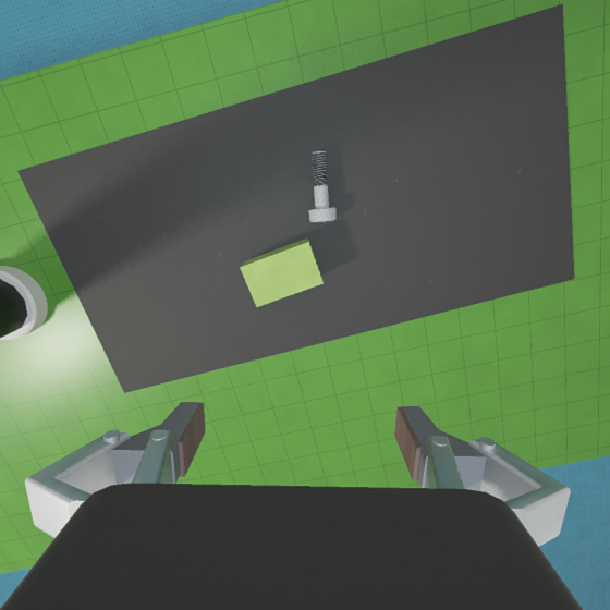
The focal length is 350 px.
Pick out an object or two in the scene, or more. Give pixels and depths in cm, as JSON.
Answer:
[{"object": "bolt", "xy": [320, 191], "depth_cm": 37.7}, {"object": "block", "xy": [281, 272], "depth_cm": 38.3}]

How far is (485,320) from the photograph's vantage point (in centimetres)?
45.0

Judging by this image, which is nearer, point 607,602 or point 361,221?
point 361,221

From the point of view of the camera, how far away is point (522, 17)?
35.2 centimetres

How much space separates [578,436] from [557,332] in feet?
0.57

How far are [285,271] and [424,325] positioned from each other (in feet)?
0.65

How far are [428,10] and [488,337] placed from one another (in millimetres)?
376

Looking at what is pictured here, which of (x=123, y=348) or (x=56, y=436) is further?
(x=56, y=436)

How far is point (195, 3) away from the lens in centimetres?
100.7

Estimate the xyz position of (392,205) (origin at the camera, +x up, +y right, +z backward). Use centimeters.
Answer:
(11.6, 10.2, -40.4)

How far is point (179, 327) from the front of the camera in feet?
1.46

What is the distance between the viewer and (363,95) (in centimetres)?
37.1

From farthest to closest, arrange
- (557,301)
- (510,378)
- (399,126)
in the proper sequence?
(510,378) > (557,301) > (399,126)

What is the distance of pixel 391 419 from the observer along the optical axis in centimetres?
49.2

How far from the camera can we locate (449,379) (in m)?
0.47

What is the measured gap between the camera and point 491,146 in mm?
387

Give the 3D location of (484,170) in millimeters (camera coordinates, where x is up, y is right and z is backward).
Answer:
(153, 204, -394)

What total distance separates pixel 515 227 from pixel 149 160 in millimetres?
432
